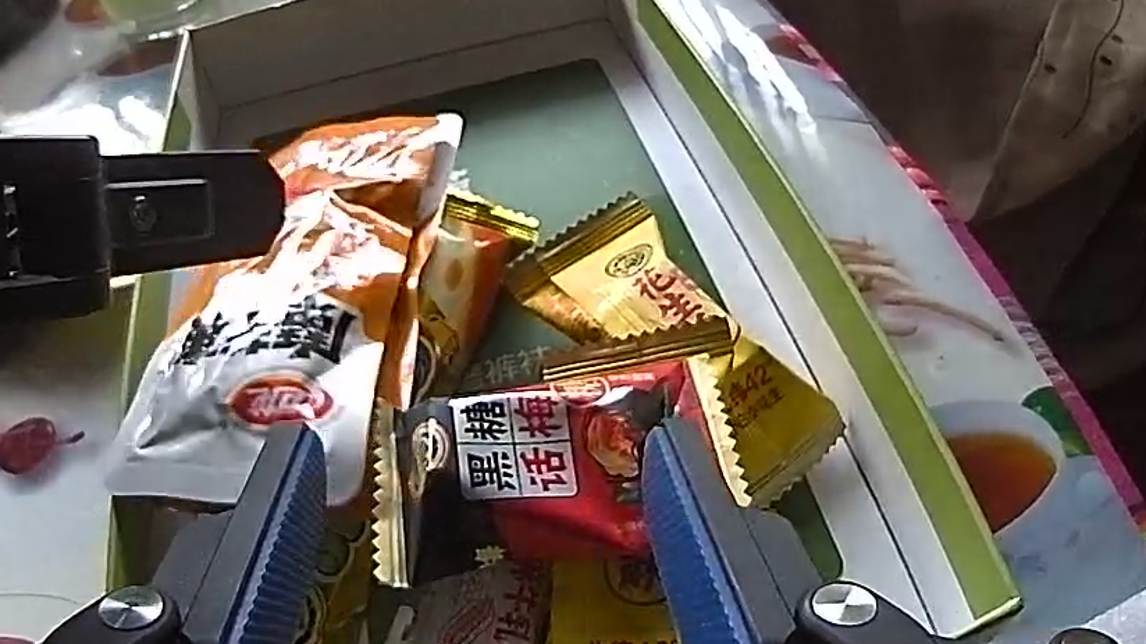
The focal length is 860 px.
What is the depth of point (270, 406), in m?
0.153
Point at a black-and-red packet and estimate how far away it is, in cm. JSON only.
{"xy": [551, 470], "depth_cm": 13.7}
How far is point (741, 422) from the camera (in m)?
0.157
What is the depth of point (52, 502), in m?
0.190
